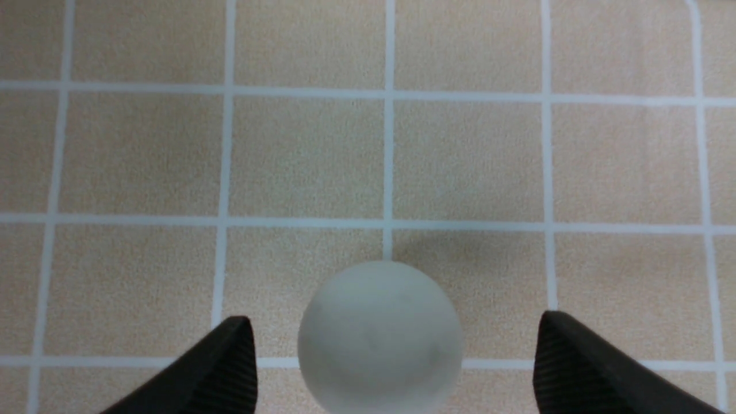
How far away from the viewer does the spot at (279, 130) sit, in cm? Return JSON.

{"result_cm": 15.3}

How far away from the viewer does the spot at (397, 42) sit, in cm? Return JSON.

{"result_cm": 15.9}

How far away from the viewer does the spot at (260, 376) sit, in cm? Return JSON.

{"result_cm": 14.3}

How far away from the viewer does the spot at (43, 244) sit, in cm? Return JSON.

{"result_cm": 14.5}

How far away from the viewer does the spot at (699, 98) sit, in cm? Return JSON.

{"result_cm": 16.2}

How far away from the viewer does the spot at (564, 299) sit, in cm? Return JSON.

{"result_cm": 15.0}

